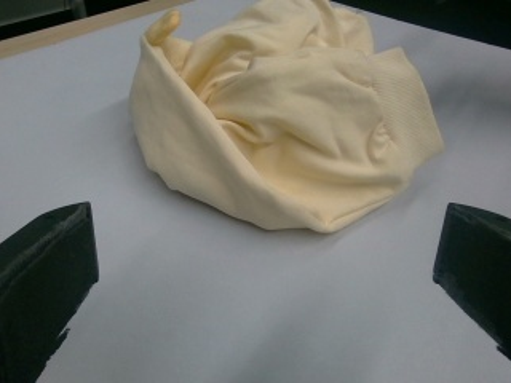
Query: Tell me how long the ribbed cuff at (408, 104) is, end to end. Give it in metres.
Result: 0.075
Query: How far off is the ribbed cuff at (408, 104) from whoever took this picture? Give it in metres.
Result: 0.224
